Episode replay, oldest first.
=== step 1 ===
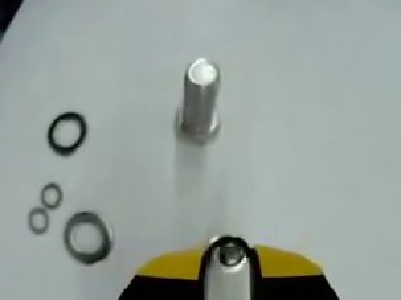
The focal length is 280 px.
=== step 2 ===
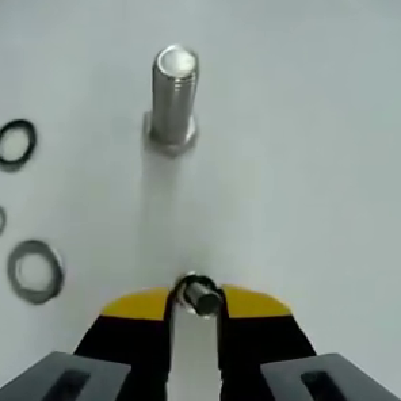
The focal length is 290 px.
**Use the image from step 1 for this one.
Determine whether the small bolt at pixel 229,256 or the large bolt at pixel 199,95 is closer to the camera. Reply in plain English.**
Of the small bolt at pixel 229,256 and the large bolt at pixel 199,95, the camera is closer to the small bolt.

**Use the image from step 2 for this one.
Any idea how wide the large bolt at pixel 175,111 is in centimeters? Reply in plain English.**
The real width of the large bolt at pixel 175,111 is roughly 1.9 cm.

